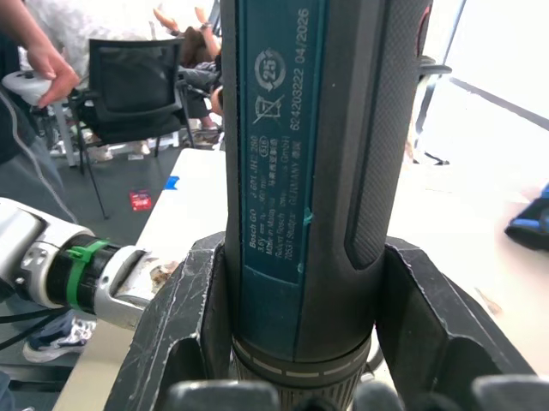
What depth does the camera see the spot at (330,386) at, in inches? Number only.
3.1
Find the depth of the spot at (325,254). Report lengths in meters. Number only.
0.063
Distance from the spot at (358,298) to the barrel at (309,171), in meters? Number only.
0.031
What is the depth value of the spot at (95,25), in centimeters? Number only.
127.0
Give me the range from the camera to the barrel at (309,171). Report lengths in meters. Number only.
0.058
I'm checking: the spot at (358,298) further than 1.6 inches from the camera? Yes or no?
yes
